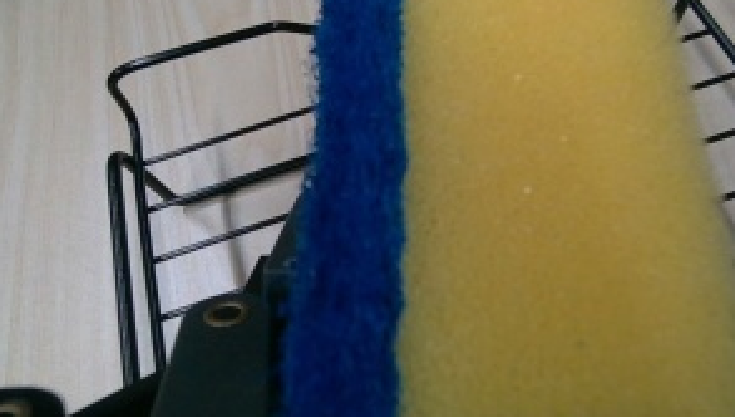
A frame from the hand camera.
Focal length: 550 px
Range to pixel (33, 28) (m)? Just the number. 0.265
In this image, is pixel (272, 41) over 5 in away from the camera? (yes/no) yes
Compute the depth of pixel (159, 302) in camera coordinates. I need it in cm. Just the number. 20.0
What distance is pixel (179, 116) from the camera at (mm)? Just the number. 230
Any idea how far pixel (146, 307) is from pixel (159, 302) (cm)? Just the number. 0.5
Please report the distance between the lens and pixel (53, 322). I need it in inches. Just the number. 8.1
